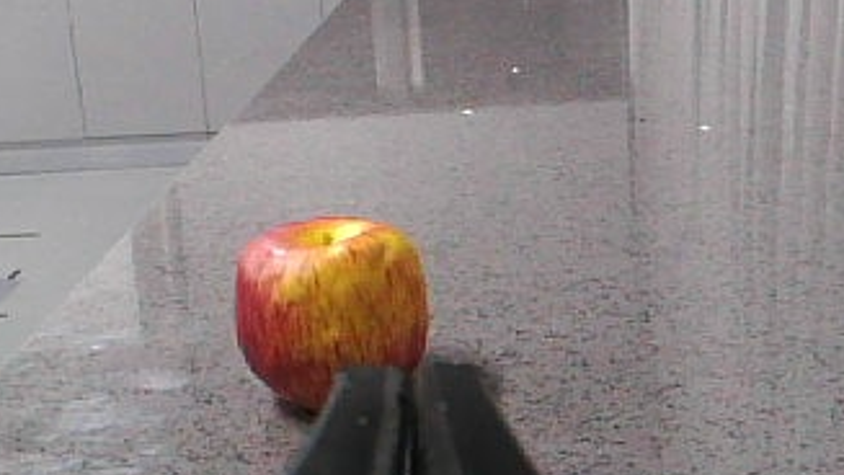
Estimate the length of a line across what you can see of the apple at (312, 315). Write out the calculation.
Real size ≈ 7.0 cm
Edge pixels: (236, 328), (426, 296)
Size in pixels = √((426 − 236)² + (328 − 296)²) = 193 px
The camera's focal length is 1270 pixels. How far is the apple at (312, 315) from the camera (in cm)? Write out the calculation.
Depth = focal length × real size / size in pixels = 1270 × 7.0 / 193 = 46.1 cm
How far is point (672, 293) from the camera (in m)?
0.555
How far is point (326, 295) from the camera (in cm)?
44.1
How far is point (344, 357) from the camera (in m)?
0.443
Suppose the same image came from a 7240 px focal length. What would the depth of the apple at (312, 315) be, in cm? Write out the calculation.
Depth = focal length × real size / size in pixels = 7240 × 7.0 / 193 = 262.6 cm
